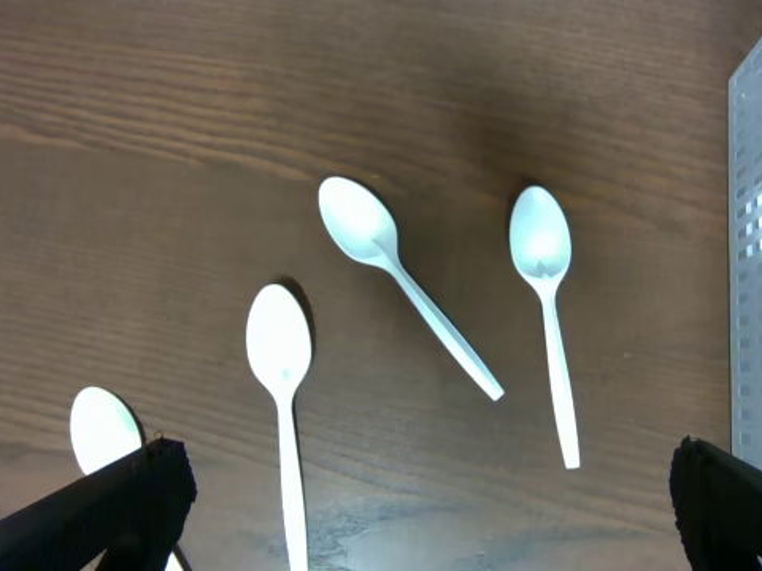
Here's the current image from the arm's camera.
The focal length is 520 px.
Input: Say how far the tool tip is from the spoon near column 359, row 221.
Output: About 24.1 centimeters
Input: Quick check: fingertips to the white utensil handle near column 454, row 341, along the approach axis, how far?
Output: About 19.5 centimeters
Input: Operator check: the white utensil handle near column 454, row 341 left or right of TCP?
Output: Right
